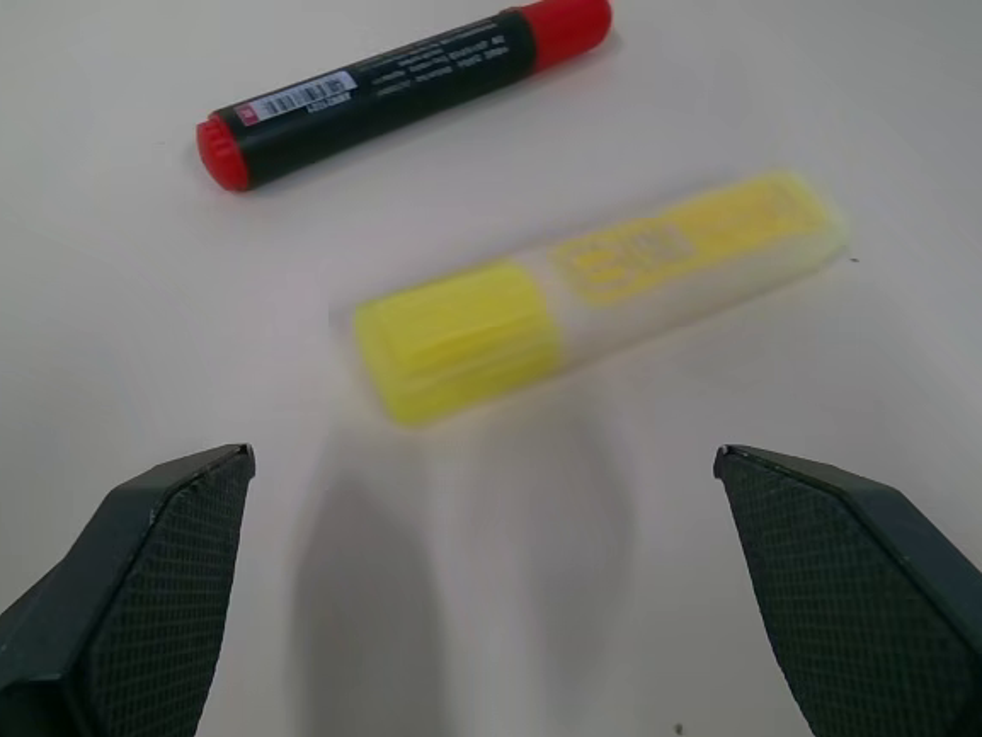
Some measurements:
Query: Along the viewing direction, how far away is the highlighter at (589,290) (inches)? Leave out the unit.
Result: 5.4
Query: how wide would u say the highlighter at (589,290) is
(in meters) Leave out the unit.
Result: 0.025
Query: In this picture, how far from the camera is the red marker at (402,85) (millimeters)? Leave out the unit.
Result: 164
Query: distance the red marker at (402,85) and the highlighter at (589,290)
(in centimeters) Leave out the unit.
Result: 7.3
